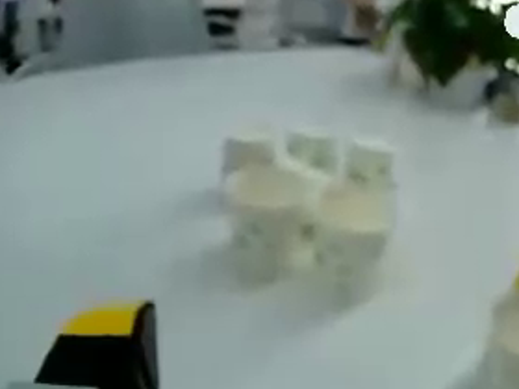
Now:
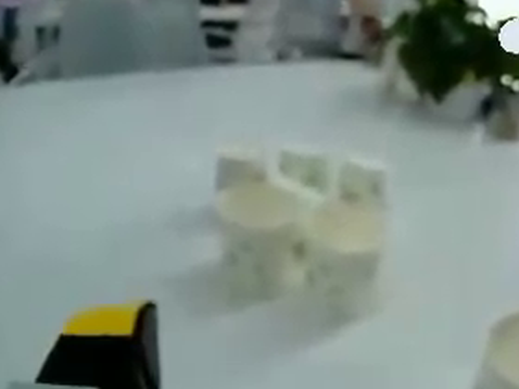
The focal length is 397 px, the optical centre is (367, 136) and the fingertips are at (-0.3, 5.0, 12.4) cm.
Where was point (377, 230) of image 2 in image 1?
[385, 210]
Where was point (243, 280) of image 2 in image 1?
[252, 262]
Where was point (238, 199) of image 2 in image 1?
[245, 181]
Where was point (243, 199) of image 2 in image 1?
[251, 181]
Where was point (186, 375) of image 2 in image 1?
[194, 360]
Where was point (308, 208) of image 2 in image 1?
[315, 189]
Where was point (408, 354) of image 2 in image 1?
[415, 332]
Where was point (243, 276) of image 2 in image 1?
[252, 258]
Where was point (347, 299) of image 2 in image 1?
[355, 278]
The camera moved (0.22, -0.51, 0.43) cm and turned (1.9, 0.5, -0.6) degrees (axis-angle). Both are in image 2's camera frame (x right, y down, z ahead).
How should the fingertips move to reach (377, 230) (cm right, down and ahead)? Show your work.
Same point in image 1: (385, 210)
Lens distortion: small
Without the rotation = (385, 210) rotated by (-1.9, -0.5, 0.6) degrees = (381, 224)
Disparity in y = 224 - 230 = -6 px, too small to triangulate
Estimated depth: about 31.6 cm
Right of the camera: about 0.9 cm
Down from the camera: about 7.6 cm
From the fingertips = (right, down, depth) - fingertips = (0.9, 7.6, 31.6) - (-0.3, 5.0, 12.4) = (1.2, 2.6, 19.2) cm
If I closed now, would that point be between the fingertips? no
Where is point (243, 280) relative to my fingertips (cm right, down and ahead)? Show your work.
Same point in image 1: (252, 262)
Lens distortion: too large to triangulate
Estimated depth: about 31.7 cm
Right of the camera: about -10.7 cm
Down from the camera: about 12.5 cm
From the fingertips = (right, down, depth) - fingertips = (-10.7, 12.5, 31.7) - (-0.3, 5.0, 12.4) = (-10.4, 7.5, 19.3) cm
If I closed now, would that point be between the fingertips? no
